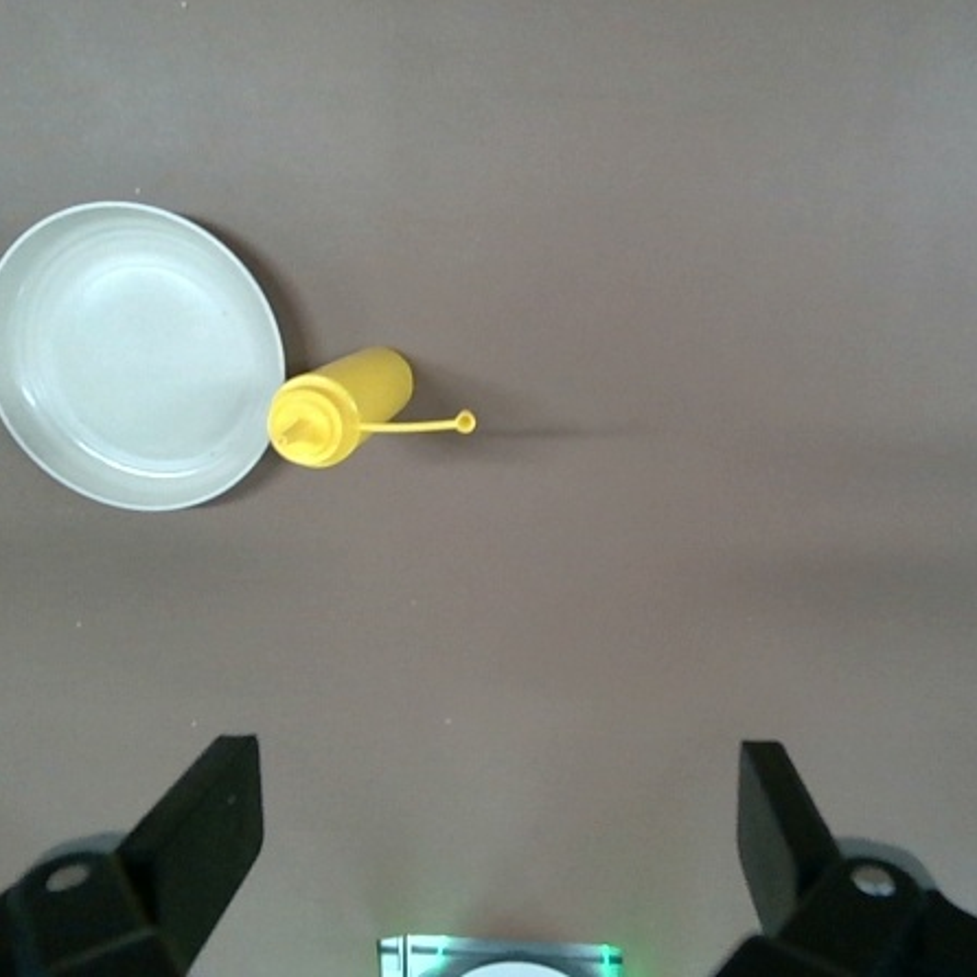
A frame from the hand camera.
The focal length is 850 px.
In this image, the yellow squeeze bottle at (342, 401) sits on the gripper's left.
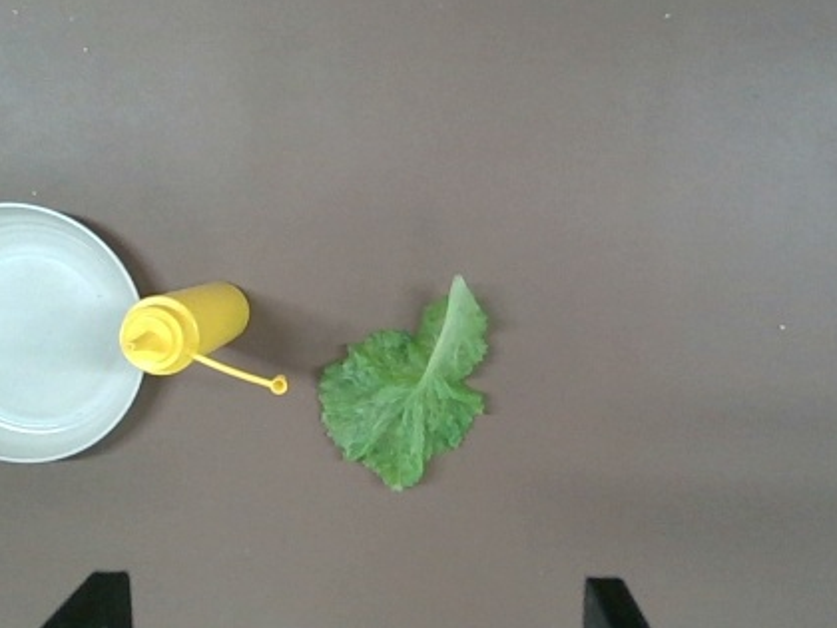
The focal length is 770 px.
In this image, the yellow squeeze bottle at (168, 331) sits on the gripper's left.
